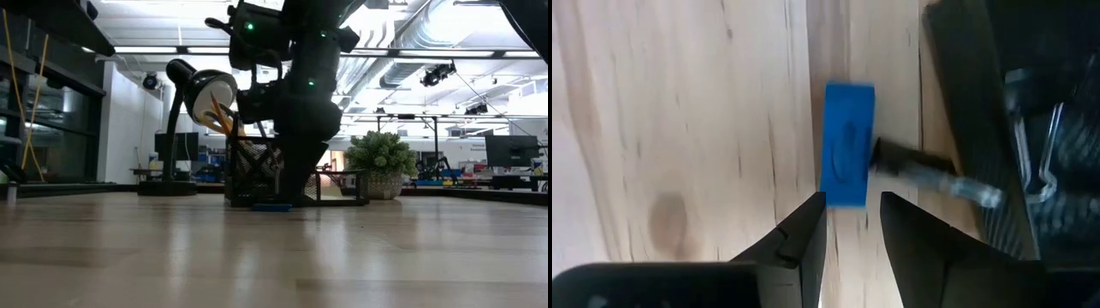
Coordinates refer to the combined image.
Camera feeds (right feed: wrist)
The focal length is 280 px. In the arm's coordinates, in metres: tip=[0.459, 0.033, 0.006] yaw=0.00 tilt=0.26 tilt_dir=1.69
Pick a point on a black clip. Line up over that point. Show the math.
Black clip: pixel (896, 157)
Where the gripper would land: (856, 200)
Error right in the picture ≈ 0.015 m
Error up in the picture ≈ 0.017 m
Picture right, in the arm's axes = (cos(yaw), sin(yaw)) = (cos(0.00), sin(0.00)) = (1.000, 0.000)
Picture up, in the arm's axes = (-sin(yaw), cos(yaw)) = (0.000, 1.000)
Move = error right × picture right + error up × picture up = 0.015 × (1.000, 0.000) + 0.017 × (0.000, 1.000) = (0.015, 0.017) m
New position = tip + move = (0.459, 0.033) + (0.015, 0.017) = (0.474, 0.050) m
Length of the move = √(0.015² + 0.017²) = 0.023 m
Lined up already (within 0.02 m)? 0.023 ≥ 0.02, so no
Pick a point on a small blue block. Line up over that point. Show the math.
Small blue block: pixel (846, 142)
Where the gripper would land: (856, 200)
Error right in the picture ≈ -0.004 m
Error up in the picture ≈ 0.023 m
Picture right, in the arm's axes = (cos(yaw), sin(yaw)) = (cos(0.00), sin(0.00)) = (1.000, 0.000)
Picture up, in the arm's axes = (-sin(yaw), cos(yaw)) = (0.000, 1.000)
Move = error right × picture right + error up × picture up = -0.004 × (1.000, 0.000) + 0.023 × (0.000, 1.000) = (-0.004, 0.023) m
New position = tip + move = (0.459, 0.033) + (-0.004, 0.023) = (0.455, 0.056) m
Length of the move = √((-0.004)² + 0.023²) = 0.023 m
Lined up already (within 0.02 m)? 0.023 ≥ 0.02, so no
